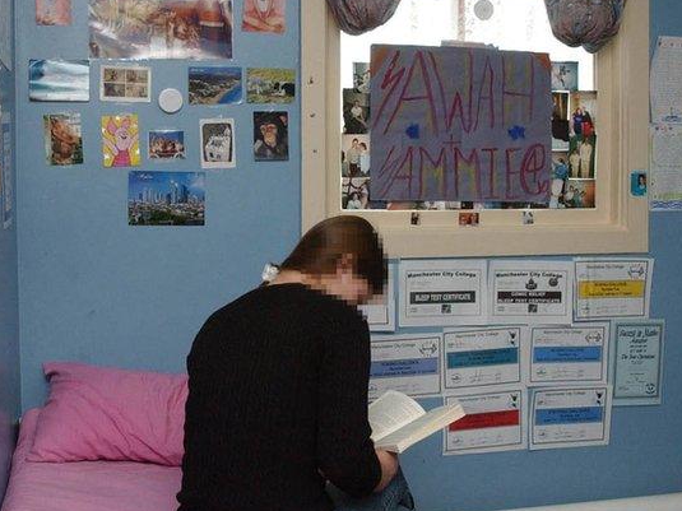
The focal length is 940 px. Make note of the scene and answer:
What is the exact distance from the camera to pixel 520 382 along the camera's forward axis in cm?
307

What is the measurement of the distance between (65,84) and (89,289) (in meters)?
0.59

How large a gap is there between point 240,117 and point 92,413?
0.95 m

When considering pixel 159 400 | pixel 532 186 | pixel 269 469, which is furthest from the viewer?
pixel 532 186

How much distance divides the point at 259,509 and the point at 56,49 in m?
1.58

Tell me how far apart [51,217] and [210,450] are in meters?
1.22

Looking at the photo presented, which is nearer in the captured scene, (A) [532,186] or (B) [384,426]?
(B) [384,426]

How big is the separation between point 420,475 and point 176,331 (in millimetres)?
905

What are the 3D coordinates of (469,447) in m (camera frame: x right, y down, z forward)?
(0.42, 0.62, 3.04)

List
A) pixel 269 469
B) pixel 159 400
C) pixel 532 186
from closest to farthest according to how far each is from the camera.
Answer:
pixel 269 469
pixel 159 400
pixel 532 186

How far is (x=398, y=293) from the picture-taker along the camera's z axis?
2.96 m

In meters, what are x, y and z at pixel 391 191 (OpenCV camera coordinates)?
(0.16, -0.20, 2.98)

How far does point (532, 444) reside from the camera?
10.2 ft

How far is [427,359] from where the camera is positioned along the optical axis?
299 centimetres

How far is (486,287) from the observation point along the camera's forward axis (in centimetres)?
301

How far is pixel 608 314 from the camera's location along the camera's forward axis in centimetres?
312

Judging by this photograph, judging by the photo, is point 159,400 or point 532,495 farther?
point 532,495

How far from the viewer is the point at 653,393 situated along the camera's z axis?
3.19 metres

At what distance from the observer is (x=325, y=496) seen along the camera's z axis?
5.92 ft

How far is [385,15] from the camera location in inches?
111

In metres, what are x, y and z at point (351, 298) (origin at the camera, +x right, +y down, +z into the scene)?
(0.02, 0.09, 1.85)

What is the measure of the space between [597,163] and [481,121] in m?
0.45
